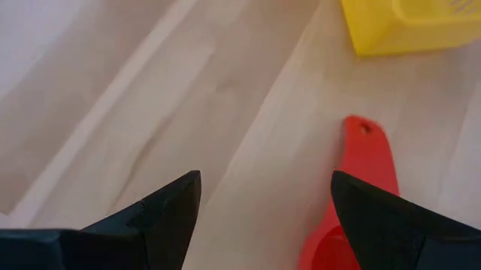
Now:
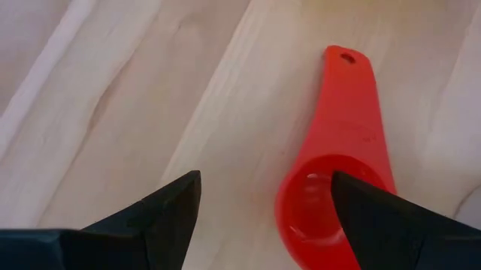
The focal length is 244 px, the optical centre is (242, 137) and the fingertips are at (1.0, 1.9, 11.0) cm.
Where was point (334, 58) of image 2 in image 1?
[353, 126]
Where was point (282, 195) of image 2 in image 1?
[311, 254]
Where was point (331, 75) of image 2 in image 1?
[351, 140]
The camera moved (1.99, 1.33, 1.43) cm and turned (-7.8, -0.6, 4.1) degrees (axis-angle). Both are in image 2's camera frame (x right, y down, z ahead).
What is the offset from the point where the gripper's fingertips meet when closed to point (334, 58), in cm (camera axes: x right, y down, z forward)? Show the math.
In image 1: (353, 126)
Lens distortion: small
Without the rotation = (353, 126) rotated by (7.8, 0.6, -4.1) degrees = (356, 84)
Parallax in y = 84 − 58 = 26 px
Pixels from centre = 84 − 137 = -53 px
Depth = (focal length × move down − pixels from centre × move ahead) / parallax = (244 × 1.33 − (-53) × 1.43) / 26 = (324.52 − (-75.79)) / 26 = 400.31 / 26 = 15.4 cm
Right of the camera = (x − centre x) × depth / focal length = (334 − 242) × 15.4 / 244 = 5.8 cm
Down from the camera = (y − centre y) × depth / focal length = (58 − 137) × 15.4 / 244 = -5.0 cm
Offset = (right, down, depth) − fingertips = (5.8, -5.0, 15.4) − (1.0, 1.9, 11.0) = (4.8, -6.9, 4.4) cm
Is that point where the fingertips would close? no
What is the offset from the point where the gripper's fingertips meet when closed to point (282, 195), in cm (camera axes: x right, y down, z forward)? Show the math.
In image 1: (311, 254)
Lens distortion: small
Without the rotation = (311, 254) rotated by (7.8, 0.6, -4.1) degrees = (317, 211)
Parallax in x = 317 − 282 = 35 px
Pixels from centre = 317 − 242 = 75 px
Depth = (focal length × move right − pixels from centre × move ahead) / parallax = (244 × 1.99 − 75 × 1.43) / 35 = (485.56 − 107.25) / 35 = 378.31 / 35 = 10.8 cm
Right of the camera = (x − centre x) × depth / focal length = (282 − 242) × 10.8 / 244 = 1.8 cm
Down from the camera = (y − centre y) × depth / focal length = (195 − 137) × 10.8 / 244 = 2.6 cm
Offset = (right, down, depth) − fingertips = (1.8, 2.6, 10.8) − (1.0, 1.9, 11.0) = (0.8, 0.7, -0.2) cm
Is that point where the fingertips would close? yes
